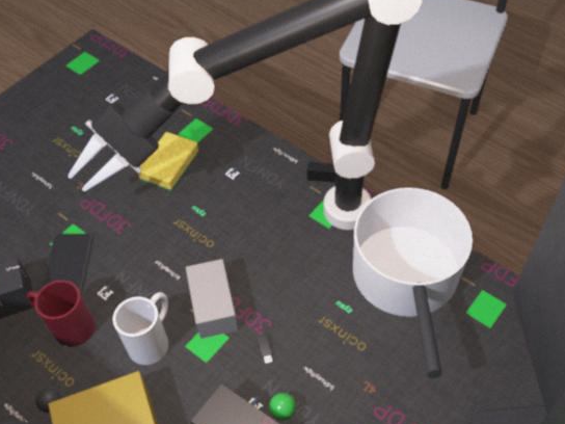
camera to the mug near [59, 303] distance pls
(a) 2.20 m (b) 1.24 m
b
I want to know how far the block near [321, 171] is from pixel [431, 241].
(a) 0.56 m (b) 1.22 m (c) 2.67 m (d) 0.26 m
d
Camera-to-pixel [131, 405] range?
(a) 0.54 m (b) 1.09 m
b
